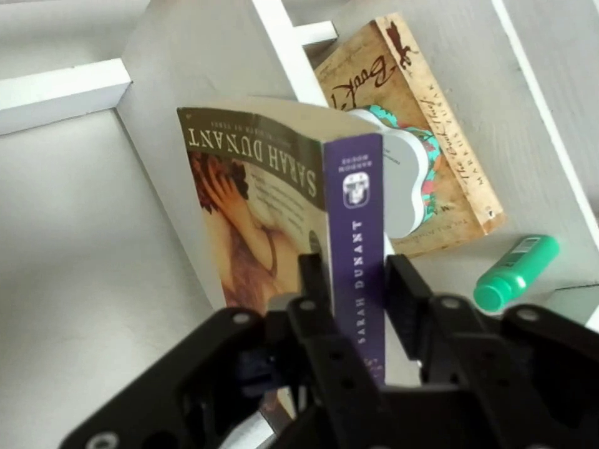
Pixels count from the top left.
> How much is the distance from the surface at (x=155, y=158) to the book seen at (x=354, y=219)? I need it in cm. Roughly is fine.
24
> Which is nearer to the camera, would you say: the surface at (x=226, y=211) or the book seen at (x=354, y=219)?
book seen at (x=354, y=219)
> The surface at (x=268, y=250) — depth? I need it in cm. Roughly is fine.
20
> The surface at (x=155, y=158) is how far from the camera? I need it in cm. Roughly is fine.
35
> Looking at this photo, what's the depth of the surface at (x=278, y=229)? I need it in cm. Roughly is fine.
18
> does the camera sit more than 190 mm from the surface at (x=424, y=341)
No
